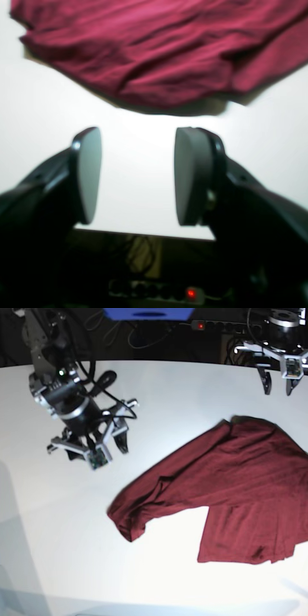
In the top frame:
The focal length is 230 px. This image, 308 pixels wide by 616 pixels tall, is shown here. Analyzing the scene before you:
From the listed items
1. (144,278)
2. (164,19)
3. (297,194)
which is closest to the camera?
(297,194)

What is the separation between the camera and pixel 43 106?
0.835ft

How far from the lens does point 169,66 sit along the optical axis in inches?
8.57

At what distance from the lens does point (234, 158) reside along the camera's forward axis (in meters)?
0.197

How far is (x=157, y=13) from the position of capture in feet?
0.778

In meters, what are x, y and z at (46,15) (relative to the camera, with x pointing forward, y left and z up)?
(0.275, 0.131, 0.168)

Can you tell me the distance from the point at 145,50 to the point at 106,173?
0.125 meters

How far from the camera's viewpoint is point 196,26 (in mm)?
225

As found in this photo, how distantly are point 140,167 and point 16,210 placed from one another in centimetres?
14.9

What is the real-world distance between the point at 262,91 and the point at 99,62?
0.161 meters

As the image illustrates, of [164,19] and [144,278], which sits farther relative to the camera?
[144,278]

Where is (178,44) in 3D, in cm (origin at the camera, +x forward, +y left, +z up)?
(21.7, -2.2, 10.0)

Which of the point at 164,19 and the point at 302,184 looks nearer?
the point at 302,184

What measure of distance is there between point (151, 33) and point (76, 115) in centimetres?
11.2

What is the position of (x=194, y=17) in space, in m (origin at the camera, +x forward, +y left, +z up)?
(0.228, -0.038, 0.132)

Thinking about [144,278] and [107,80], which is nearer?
[107,80]

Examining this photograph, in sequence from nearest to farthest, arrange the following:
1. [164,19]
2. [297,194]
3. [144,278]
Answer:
[297,194] → [164,19] → [144,278]

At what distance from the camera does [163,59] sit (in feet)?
0.725

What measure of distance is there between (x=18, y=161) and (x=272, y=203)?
0.794ft

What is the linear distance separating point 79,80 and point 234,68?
0.161 m

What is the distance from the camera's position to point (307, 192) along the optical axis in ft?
0.584

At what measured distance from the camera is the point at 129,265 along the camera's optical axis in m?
0.838

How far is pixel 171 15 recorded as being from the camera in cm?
23.2
